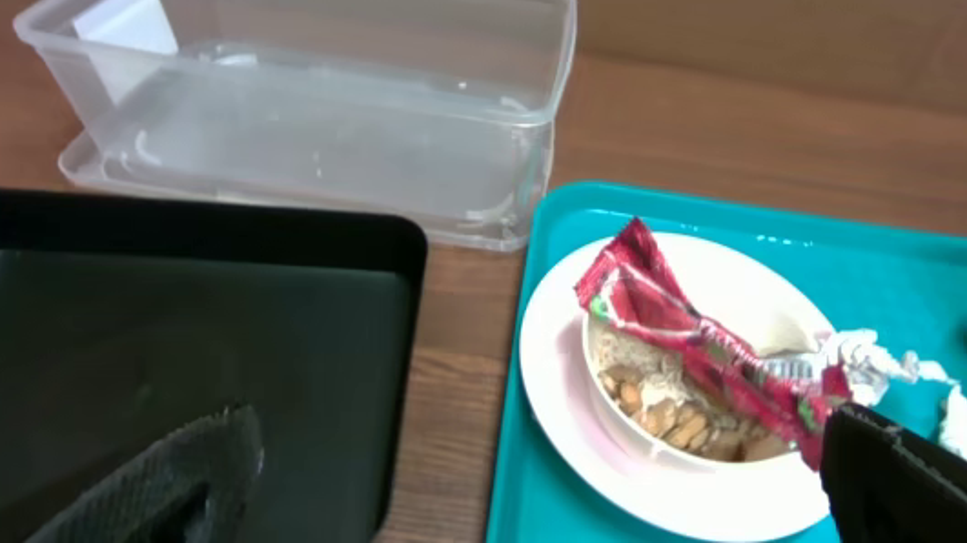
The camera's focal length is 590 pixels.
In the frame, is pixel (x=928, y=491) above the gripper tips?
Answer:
No.
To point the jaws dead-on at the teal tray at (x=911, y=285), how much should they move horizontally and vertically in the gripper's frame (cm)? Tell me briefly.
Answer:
Move the gripper 26.0 centimeters right and 15.4 centimeters down.
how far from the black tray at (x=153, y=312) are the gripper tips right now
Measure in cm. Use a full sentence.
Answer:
The distance separating the black tray at (x=153, y=312) from the fingertips is 31.5 centimeters.
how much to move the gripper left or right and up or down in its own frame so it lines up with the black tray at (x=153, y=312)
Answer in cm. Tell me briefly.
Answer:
You'd move 21.5 centimeters left and 11.9 centimeters down.
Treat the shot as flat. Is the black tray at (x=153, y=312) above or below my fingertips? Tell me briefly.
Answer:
In the shot, the black tray at (x=153, y=312) is above the fingertips.
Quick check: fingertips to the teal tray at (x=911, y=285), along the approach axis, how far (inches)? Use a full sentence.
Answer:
Along where the gripper points, the separation between its tips and the teal tray at (x=911, y=285) is 11.1 inches.
